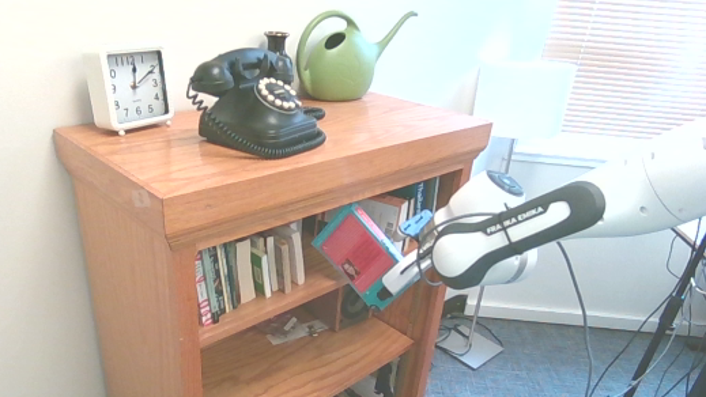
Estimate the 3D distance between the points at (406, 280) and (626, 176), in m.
0.37
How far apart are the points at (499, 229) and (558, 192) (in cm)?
8.7
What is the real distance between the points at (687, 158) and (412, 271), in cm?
41.5
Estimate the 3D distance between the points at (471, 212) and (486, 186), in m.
0.05
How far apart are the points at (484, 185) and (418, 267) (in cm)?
17.1
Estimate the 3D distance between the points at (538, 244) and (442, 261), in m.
0.14
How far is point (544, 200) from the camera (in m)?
0.70
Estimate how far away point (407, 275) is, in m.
0.93
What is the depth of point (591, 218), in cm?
66.8
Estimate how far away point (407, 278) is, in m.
0.93
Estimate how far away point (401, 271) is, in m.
0.93
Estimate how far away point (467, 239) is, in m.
0.78
